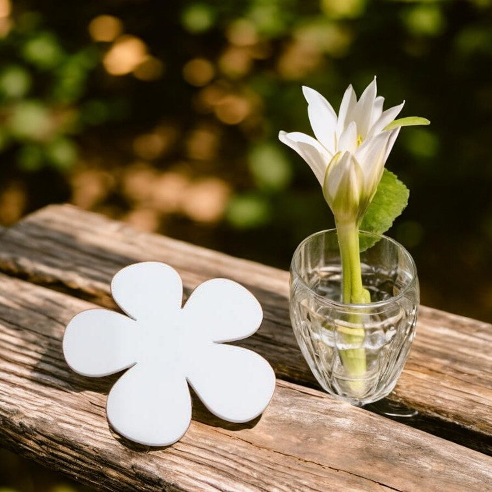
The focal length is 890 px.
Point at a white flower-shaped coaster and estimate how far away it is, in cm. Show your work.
Pixel: (170, 353)
Endpoints: (65, 332), (274, 375)
Size in pixels = sqrt((274 - 65)**2 + (375 - 332)**2) = 213 px
Real size ~ 11.0 cm
Depth = focal length * real size / size in pixels = 890 * 11.0 / 213 = 46.0 cm
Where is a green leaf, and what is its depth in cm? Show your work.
Pixel: (384, 206)
Endpoints: (362, 250), (397, 178)
Size in pixels = sqrt((397 - 362)**2 + (250 - 178)**2) = 80 px
Real size ~ 3.9 cm
Depth = focal length * real size / size in pixels = 890 * 3.9 / 80 = 43.4 cm
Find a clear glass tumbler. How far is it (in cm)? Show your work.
Pixel: (354, 328)
Endpoints: (334, 229), (364, 403)
Size in pixels = sqrt((364 - 334)**2 + (403 - 229)**2) = 177 px
Real size ~ 9.1 cm
Depth = focal length * real size / size in pixels = 890 * 9.1 / 177 = 45.8 cm
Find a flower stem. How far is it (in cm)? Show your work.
Pixel: (352, 297)
Endpoints: (348, 222), (356, 396)
Size in pixels = sqrt((356 - 348)**2 + (396 - 222)**2) = 174 px
Real size ~ 8.5 cm
Depth = focal length * real size / size in pixels = 890 * 8.5 / 174 = 43.5 cm
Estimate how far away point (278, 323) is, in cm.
51.5
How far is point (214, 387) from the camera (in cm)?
44.1
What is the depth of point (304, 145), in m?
0.404
